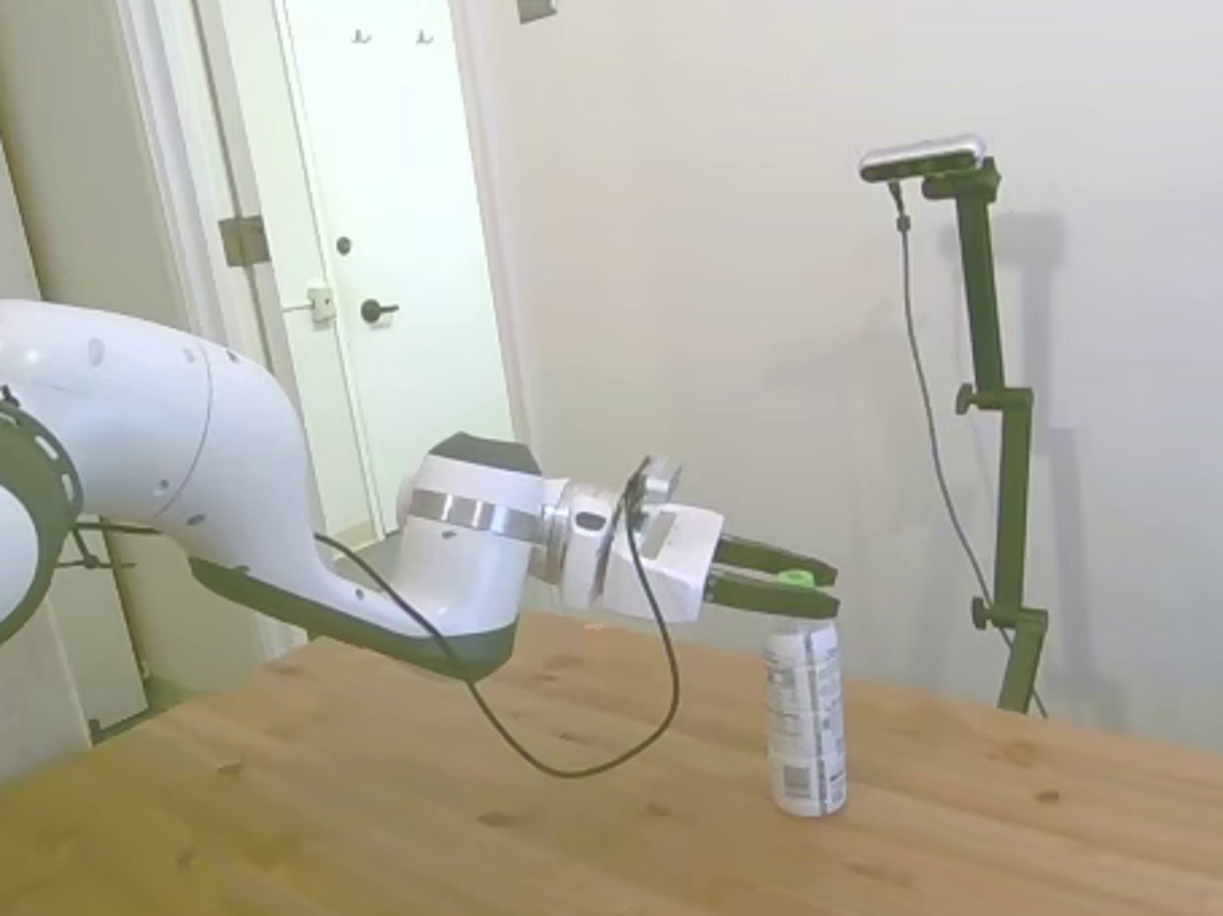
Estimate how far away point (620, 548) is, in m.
0.772
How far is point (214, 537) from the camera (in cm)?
60.9
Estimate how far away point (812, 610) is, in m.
0.798
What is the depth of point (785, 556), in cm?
86.6
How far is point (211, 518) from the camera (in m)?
0.600
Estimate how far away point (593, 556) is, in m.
0.775
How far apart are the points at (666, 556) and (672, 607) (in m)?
0.051
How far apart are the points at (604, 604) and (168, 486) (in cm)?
32.6
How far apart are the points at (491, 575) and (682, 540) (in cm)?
17.2
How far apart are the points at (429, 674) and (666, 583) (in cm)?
17.9
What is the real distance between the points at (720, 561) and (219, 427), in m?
0.440
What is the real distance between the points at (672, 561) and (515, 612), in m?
0.121
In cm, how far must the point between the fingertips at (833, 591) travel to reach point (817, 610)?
4.0
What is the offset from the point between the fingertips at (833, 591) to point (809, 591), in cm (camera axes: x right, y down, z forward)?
-2.7, -0.4, -3.7
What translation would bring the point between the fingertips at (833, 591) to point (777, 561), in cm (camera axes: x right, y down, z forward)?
-3.8, -2.0, 3.4
